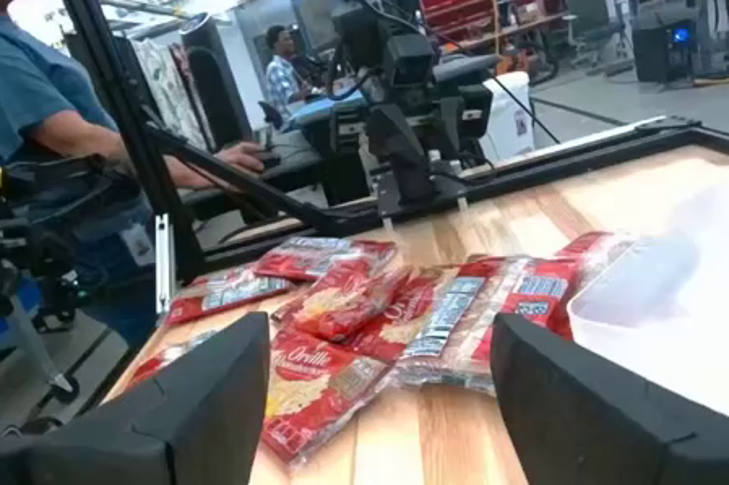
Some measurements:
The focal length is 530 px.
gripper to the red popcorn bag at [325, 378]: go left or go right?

Left.

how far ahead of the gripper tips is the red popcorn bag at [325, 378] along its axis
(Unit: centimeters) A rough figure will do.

Approximately 25 centimeters.

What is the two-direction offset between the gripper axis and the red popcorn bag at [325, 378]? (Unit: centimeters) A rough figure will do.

Left by 2 centimeters and down by 18 centimeters.

